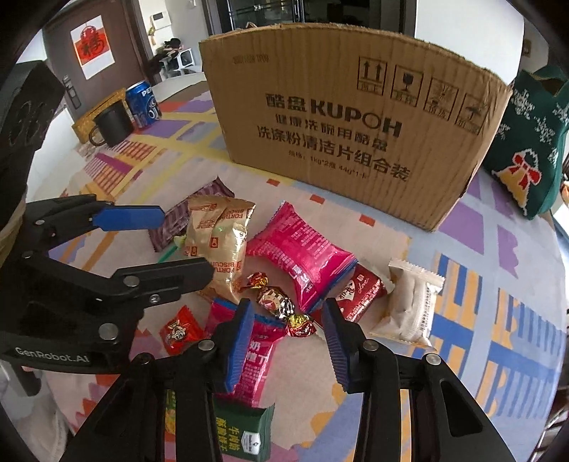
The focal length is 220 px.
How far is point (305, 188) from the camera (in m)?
0.21
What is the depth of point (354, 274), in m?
0.14
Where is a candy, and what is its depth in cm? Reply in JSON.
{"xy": [182, 329], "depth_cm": 13.1}
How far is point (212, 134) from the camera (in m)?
0.29
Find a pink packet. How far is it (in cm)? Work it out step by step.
Position in the image: (289, 241)
Edge pixels: (266, 226), (331, 287)
Size in the image = √((331 - 266)² + (287 - 226)²) = 89 px
Physical size ≈ 6.4 cm
Distance = focal length × physical size / size in the image = 220 × 6.4 / 89 = 15.8 cm
